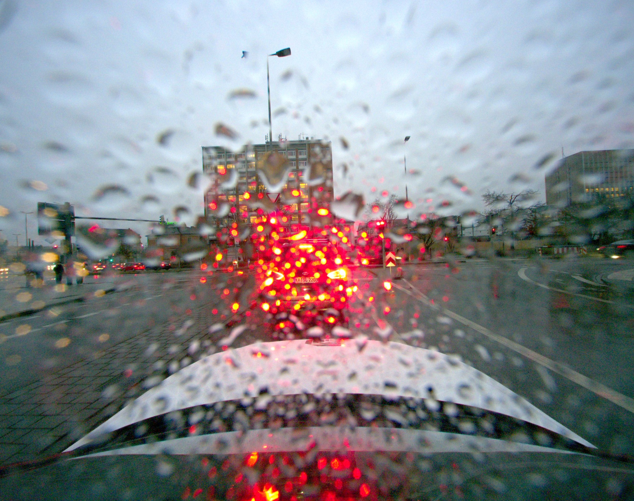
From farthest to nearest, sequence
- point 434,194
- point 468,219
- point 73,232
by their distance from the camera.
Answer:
point 468,219, point 73,232, point 434,194

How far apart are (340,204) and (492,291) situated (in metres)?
10.2

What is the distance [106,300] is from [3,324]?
9.50 ft

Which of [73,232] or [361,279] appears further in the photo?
[73,232]

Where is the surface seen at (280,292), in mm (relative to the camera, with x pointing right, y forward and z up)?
(-823, 4804, -878)

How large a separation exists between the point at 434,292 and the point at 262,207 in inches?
383

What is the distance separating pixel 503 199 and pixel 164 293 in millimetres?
73276

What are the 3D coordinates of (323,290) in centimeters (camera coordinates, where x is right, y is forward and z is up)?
(5, 478, -82)

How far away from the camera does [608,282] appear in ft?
28.8

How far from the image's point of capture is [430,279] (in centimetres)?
1179

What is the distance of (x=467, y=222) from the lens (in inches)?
2990

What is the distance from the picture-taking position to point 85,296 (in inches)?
403

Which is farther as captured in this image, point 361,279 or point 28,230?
point 28,230

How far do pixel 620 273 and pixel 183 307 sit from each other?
17140 mm

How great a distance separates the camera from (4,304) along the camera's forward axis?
9.50 meters

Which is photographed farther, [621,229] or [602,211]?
[602,211]

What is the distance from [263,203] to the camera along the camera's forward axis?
41.5 feet

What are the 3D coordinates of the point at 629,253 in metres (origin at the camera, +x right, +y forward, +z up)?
(24.17, 18.59, -0.37)

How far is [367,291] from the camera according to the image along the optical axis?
12.4 metres

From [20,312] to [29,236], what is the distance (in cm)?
7126

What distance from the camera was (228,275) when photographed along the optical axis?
93.6 feet

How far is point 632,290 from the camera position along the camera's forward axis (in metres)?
7.51

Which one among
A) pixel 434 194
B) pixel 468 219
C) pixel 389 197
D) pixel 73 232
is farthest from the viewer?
pixel 468 219
